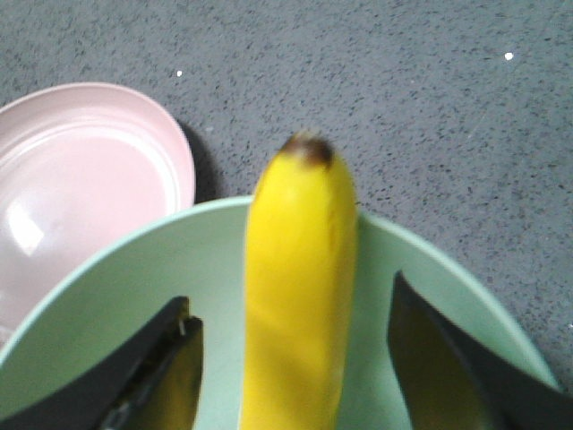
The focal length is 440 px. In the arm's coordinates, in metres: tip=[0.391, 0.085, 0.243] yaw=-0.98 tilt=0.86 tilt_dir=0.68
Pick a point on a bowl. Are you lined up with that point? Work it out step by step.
Bowl: at (108, 296)
Where the gripper would land if lowered straight down: (307, 353)
Gap right in the image ≈ -0.083 m
Gap up in the image ≈ 0.028 m
Image right, in the arm's axes = (cos(yaw), sin(yaw)) = (cos(-0.98), sin(-0.98)) = (0.557, -0.830)
Image up, in the arm's axes = (-sin(yaw), cos(yaw)) = (0.830, 0.557)
Move = gap right * image right + gap up * image up = -0.083 * (0.557, -0.830) + 0.028 * (0.830, 0.557) = (-0.023, 0.084) m
New position = tip + move = (0.391, 0.085) + (-0.023, 0.084) = (0.368, 0.169) m
Distance to move = sqrt((-0.023)^2 + 0.084^2) = 0.087 m
Lined up (within 0.02 m)? 0.087 >= 0.02, so no
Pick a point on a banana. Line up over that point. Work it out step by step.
Banana: at (300, 270)
Where the gripper would land if lowered straight down: (307, 353)
Gap right in the image ≈ 0.001 m
Gap up in the image ≈ 0.021 m
Image right, in the arm's axes = (cos(yaw), sin(yaw)) = (cos(-0.98), sin(-0.98)) = (0.557, -0.830)
Image up, in the arm's axes = (-sin(yaw), cos(yaw)) = (0.830, 0.557)
Move = gap right * image right + gap up * image up = 0.001 * (0.557, -0.830) + 0.021 * (0.830, 0.557) = (0.018, 0.011) m
New position = tip + move = (0.391, 0.085) + (0.018, 0.011) = (0.409, 0.096) m
Distance to move = sqrt(0.018^2 + 0.011^2) = 0.021 m
Lined up already (within 0.02 m)? 0.021 >= 0.02, so no
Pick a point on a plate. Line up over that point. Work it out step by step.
Plate: at (81, 171)
Where the gripper would land if lowered straight down: (307, 353)
Gap right in the image ≈ -0.160 m
Gap up in the image ≈ 0.144 m
Image right, in the arm's axes = (cos(yaw), sin(yaw)) = (cos(-0.98), sin(-0.98)) = (0.557, -0.830)
Image up, in the arm's axes = (-sin(yaw), cos(yaw)) = (0.830, 0.557)
Move = gap right * image right + gap up * image up = -0.160 * (0.557, -0.830) + 0.144 * (0.830, 0.557) = (0.030, 0.213) m
New position = tip + move = (0.391, 0.085) + (0.030, 0.213) = (0.421, 0.298) m
Distance to move = sqrt(0.030^2 + 0.213^2) = 0.215 m
Lined up already (within 0.02 m)? 0.215 >= 0.02, so no
